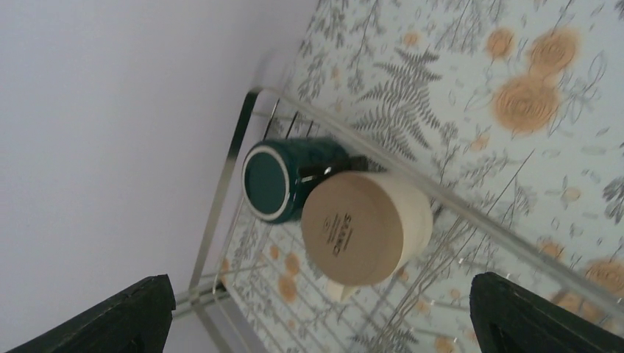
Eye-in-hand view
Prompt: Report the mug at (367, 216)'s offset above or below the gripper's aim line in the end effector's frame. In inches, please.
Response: 2.2 down

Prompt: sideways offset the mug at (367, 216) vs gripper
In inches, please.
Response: 1.4 right

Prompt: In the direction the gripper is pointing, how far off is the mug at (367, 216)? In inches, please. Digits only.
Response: 5.1

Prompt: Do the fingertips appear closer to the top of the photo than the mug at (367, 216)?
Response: no

